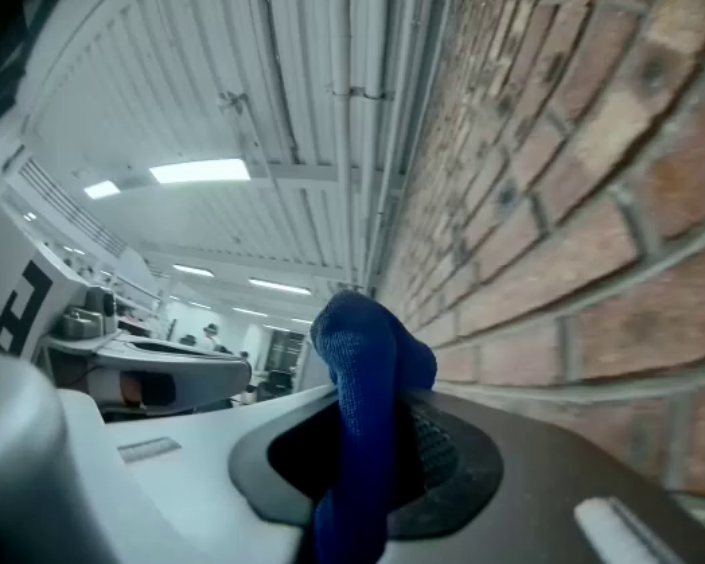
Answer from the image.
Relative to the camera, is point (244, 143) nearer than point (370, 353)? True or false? false
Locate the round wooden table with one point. not in the image
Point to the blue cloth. (361, 419)
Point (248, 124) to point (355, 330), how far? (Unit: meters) 1.95
